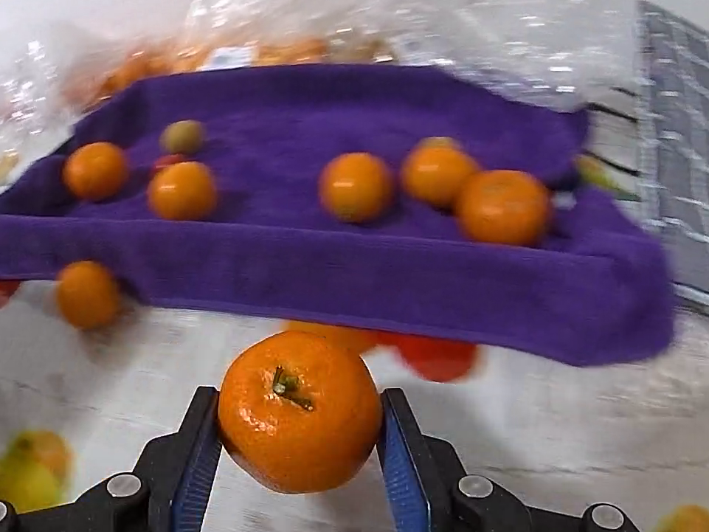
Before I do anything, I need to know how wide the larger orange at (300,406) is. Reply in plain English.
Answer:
The breadth of the larger orange at (300,406) is about 4 centimeters.
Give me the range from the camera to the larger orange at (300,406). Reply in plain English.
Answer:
From the viewpoint of this photo, the larger orange at (300,406) is 10 centimeters away.
